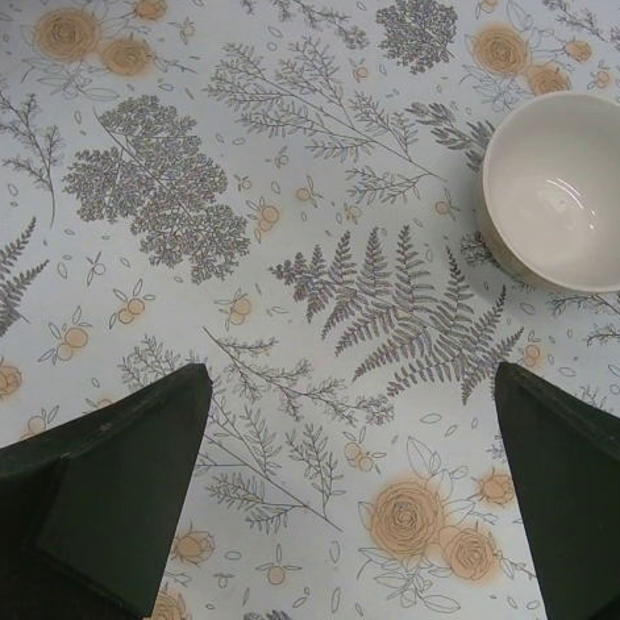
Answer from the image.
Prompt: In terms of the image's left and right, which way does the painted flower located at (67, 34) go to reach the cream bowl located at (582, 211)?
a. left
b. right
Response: b.

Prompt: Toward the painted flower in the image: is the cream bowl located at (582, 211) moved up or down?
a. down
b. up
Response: b.

